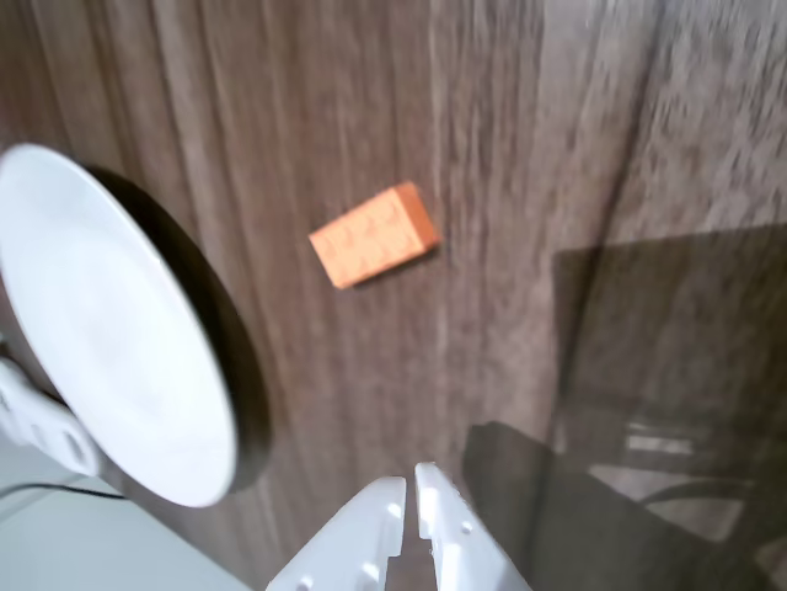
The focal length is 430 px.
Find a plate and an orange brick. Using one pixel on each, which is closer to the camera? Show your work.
Plate: pixel (111, 325), depth ≈ 24.2 cm
Orange brick: pixel (389, 228), depth ≈ 11.1 cm
Depths: 11.1 < 24.2
Closer: orange brick
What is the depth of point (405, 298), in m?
0.13
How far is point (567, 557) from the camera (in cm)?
12.9
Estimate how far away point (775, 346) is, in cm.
8.2
